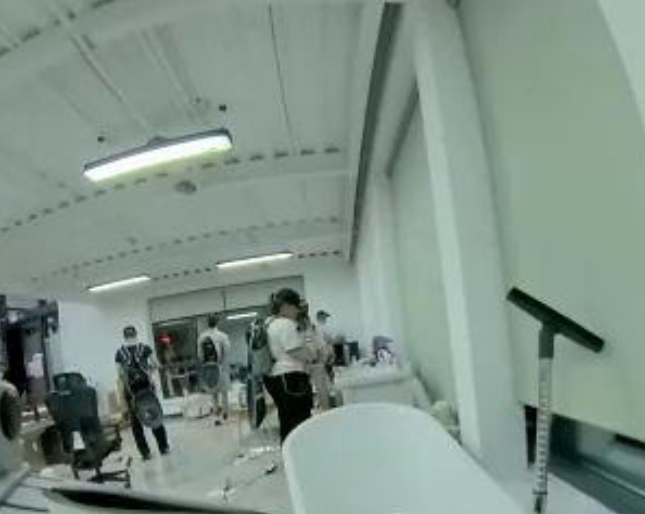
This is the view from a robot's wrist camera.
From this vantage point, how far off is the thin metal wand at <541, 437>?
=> ~2 feet.
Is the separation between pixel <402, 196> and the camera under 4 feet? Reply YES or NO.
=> NO.
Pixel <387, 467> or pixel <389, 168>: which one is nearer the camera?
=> Pixel <387, 467>.
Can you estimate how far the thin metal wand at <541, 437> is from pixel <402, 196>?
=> ~8 feet.
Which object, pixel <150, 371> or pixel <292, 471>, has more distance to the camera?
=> Pixel <150, 371>.
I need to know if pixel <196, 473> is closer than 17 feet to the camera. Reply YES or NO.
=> YES.
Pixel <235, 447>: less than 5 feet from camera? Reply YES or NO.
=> NO.
